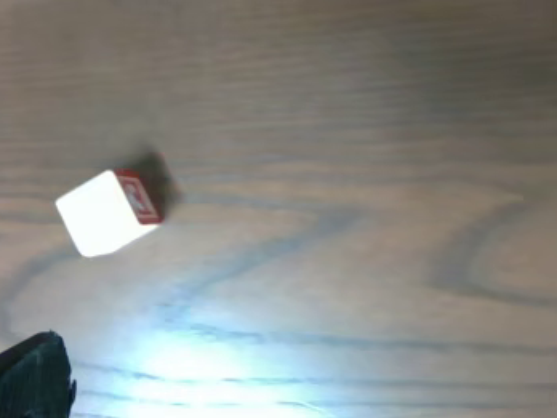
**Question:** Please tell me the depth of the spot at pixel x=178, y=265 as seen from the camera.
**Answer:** Approx. 0.269 metres.

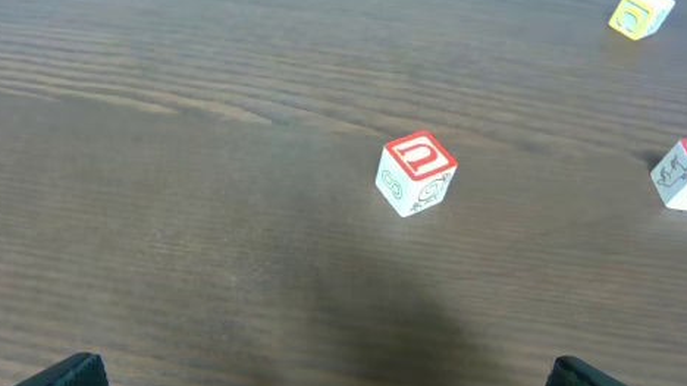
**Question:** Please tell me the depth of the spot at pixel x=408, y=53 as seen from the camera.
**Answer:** Approx. 0.375 metres.

